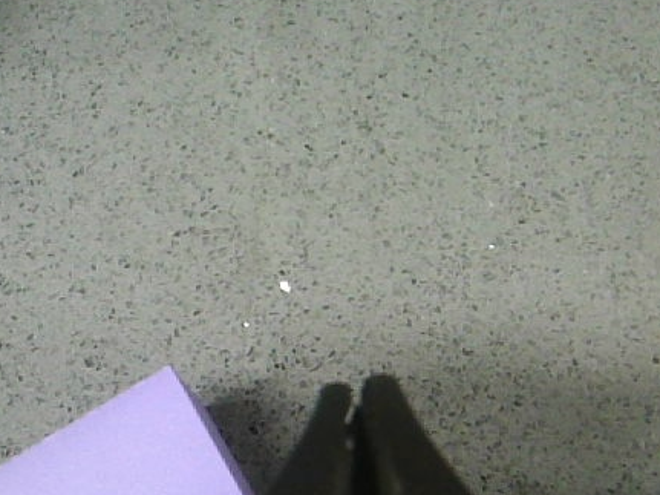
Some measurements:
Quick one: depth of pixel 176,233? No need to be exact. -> 30 centimeters.
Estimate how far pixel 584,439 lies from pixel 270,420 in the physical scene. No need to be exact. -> 11 centimeters.
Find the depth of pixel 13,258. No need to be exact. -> 30 centimeters.
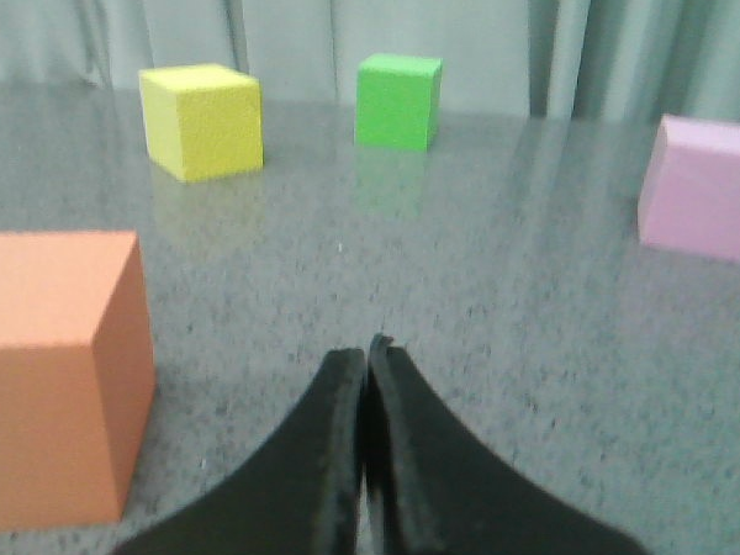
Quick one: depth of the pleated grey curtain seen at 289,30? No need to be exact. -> 58 centimeters.
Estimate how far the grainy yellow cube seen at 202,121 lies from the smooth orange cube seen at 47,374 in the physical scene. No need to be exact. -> 27 centimeters.
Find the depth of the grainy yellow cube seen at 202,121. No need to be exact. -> 39 centimeters.
